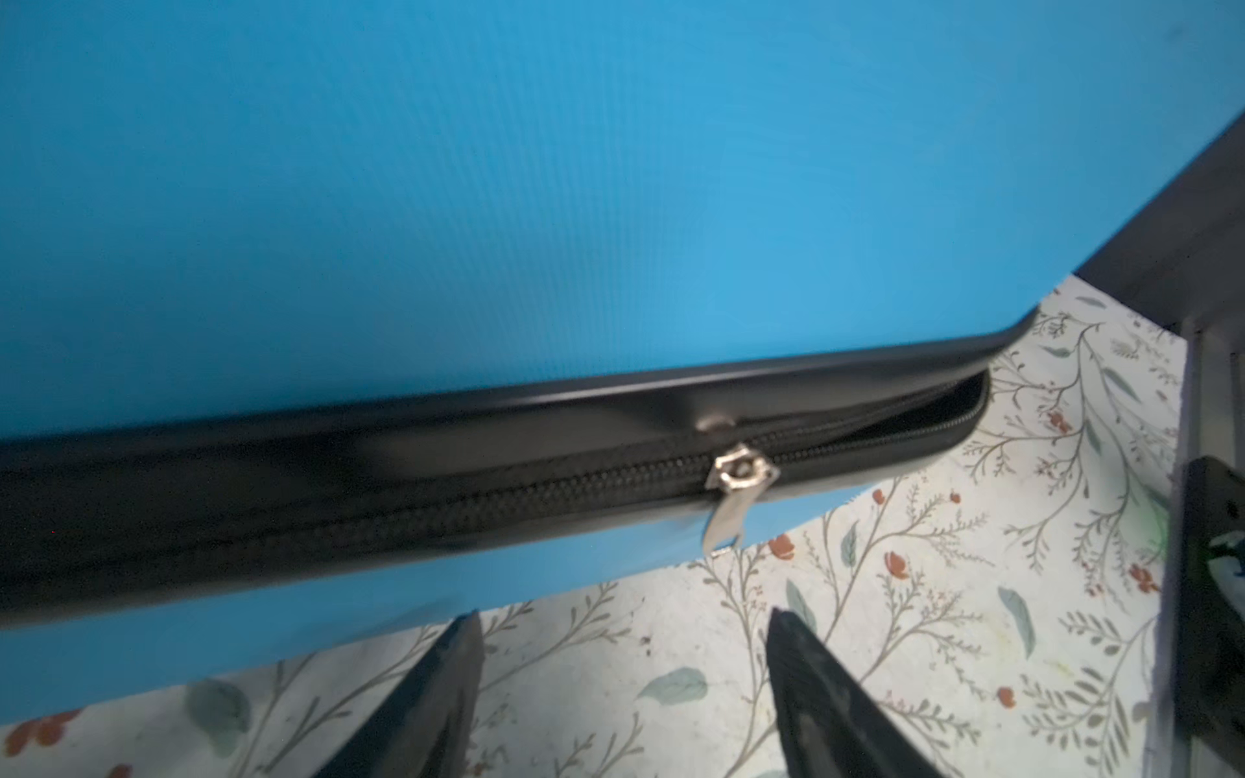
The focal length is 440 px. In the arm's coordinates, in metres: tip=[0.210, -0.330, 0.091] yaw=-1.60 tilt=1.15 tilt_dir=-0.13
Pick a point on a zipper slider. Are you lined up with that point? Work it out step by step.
Zipper slider: pixel (741, 474)
Going straight down, the gripper lands at: (576, 687)
Gap right in the image ≈ 0.016 m
Gap up in the image ≈ 0.020 m
Image right, in the arm's axes = (cos(yaw), sin(yaw)) = (cos(-1.60), sin(-1.60)) = (-0.029, -1.000)
Image up, in the arm's axes = (-sin(yaw), cos(yaw)) = (1.000, -0.029)
Move = gap right × image right + gap up × image up = 0.016 × (-0.029, -1.000) + 0.020 × (1.000, -0.029) = (0.020, -0.017) m
New position = tip + move = (0.210, -0.330) + (0.020, -0.017) = (0.230, -0.347) m
Distance to move = √(0.020² + (-0.017)²) = 0.026 m
Lined up (within 0.02 m)? 0.026 ≥ 0.02, so no
